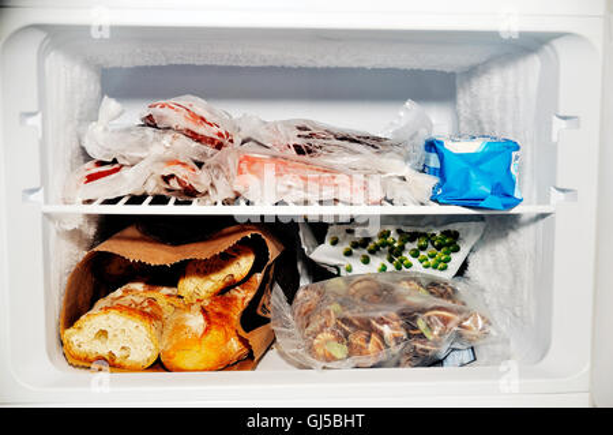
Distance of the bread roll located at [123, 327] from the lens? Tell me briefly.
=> It's roughly 794 mm from the lens.
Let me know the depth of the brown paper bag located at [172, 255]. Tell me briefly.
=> Looks like 823 mm.
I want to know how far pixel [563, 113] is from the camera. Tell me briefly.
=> About 761 mm from the camera.
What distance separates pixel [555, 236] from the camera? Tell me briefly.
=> Estimated at 774 mm.
